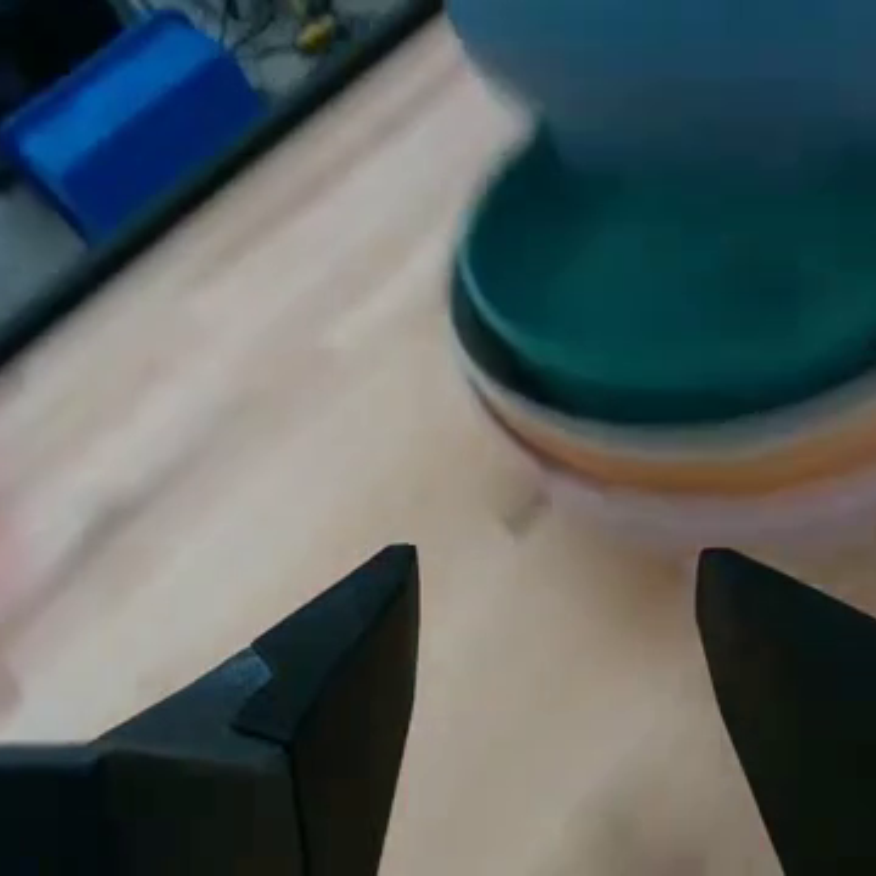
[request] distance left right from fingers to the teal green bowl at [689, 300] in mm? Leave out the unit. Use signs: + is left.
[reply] -50
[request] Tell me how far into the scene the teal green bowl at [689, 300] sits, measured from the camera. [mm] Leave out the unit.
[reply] 242
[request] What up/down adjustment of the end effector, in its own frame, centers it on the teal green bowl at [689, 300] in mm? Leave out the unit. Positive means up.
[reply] +15
